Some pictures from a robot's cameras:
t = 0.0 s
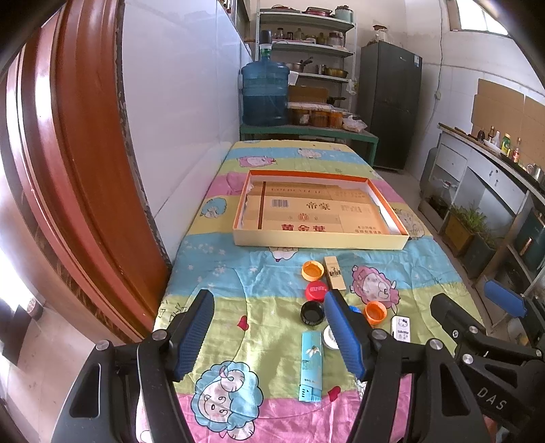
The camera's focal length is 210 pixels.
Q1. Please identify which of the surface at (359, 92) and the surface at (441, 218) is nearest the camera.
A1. The surface at (441, 218)

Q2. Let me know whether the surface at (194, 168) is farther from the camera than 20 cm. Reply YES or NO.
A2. YES

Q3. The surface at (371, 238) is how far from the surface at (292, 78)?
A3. Around 138.4 cm

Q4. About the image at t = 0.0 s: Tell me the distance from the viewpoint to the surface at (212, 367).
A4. Around 18.6 cm

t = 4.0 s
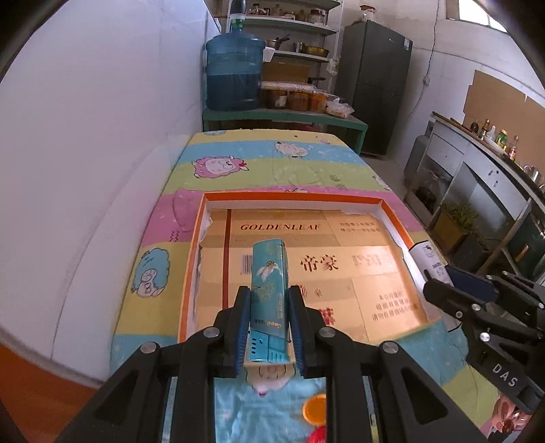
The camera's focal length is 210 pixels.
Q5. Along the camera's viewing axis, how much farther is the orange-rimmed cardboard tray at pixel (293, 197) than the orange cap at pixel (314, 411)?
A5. Around 17.9 cm

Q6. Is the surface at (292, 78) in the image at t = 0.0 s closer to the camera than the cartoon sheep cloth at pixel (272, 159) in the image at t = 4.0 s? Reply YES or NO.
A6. NO

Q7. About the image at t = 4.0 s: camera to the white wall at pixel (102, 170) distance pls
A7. Around 17.0 cm

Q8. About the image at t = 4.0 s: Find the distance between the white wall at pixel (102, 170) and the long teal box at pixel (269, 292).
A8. Around 22.4 cm

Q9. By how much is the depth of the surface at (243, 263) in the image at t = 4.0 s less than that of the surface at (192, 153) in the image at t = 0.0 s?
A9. 13.6 cm

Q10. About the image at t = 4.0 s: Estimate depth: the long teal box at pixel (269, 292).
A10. Around 11.6 cm

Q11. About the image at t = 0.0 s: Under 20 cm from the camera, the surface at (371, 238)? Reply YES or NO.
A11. NO

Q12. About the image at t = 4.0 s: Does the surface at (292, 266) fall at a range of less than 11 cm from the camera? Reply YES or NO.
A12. NO

